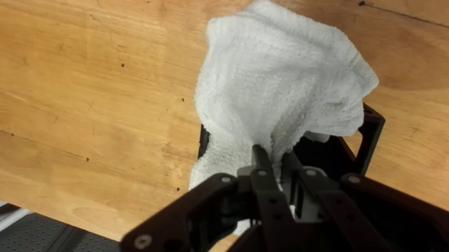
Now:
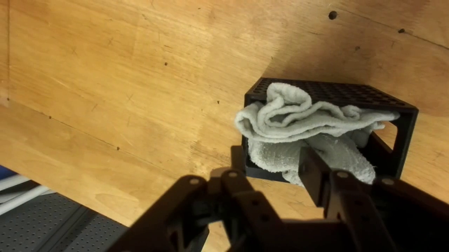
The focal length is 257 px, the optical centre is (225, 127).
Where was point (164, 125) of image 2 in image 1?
[131, 130]
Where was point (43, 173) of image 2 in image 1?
[15, 193]
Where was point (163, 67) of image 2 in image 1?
[120, 68]
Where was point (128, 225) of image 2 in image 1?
[110, 237]
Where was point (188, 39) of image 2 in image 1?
[142, 35]
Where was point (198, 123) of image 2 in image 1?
[165, 124]
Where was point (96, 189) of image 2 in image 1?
[72, 204]
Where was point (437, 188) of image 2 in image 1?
[418, 164]
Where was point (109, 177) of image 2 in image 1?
[83, 190]
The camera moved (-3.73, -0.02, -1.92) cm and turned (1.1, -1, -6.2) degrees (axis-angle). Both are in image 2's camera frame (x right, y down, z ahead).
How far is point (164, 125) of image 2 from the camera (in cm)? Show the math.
In image 1: (131, 130)
Lens distortion: small
Corrected for the turn = (131, 130) rotated by (-1.1, 1, 6.2) degrees = (136, 125)
Shift in x = 136 - 164 = -28 px
Pixels from centre = 136 - 225 = -89 px
Depth = (focal length · move right - pixels from centre · move ahead) / shift = (257 · (-3.73) - (-89) · (-1.92)) / (-28) = (-958.61 - 170.88) / (-28) = -1129.49 / (-28) = 40.3 cm
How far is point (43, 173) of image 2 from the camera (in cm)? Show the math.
In image 1: (15, 193)
Lens distortion: small
Corrected for the turn = (15, 193) rotated by (-1.1, 1, 6.2) degrees = (15, 175)
Shift in x = 15 - 43 = -28 px
Pixels from centre = 15 - 225 = -210 px
Depth = (focal length · move right - pixels from centre · move ahead) / shift = (257 · (-3.73) - (-210) · (-1.92)) / (-28) = (-958.61 - 403.2) / (-28) = -1361.81 / (-28) = 48.6 cm
